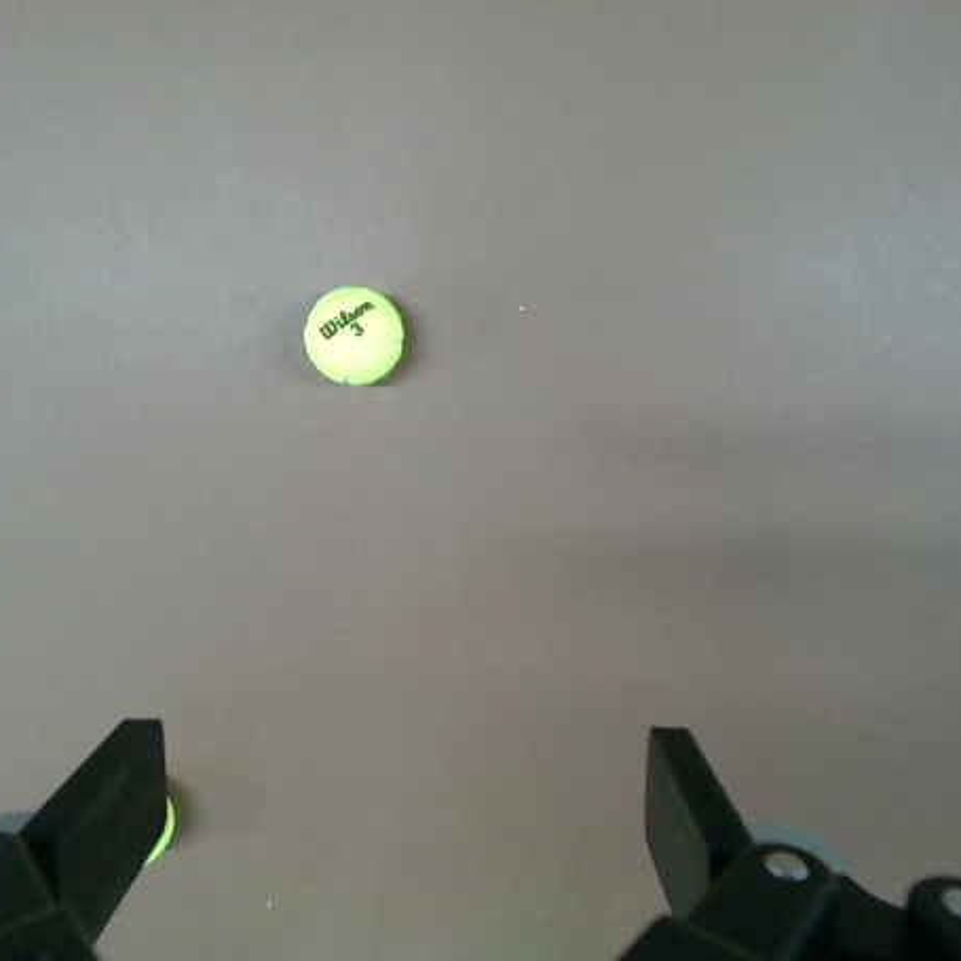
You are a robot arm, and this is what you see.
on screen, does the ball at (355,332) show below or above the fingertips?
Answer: Above.
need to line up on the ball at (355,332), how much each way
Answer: Left: 5.9 cm, up: 11.5 cm.
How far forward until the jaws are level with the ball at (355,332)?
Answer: Approximately 39.7 cm.
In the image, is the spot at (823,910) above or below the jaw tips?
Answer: Below.
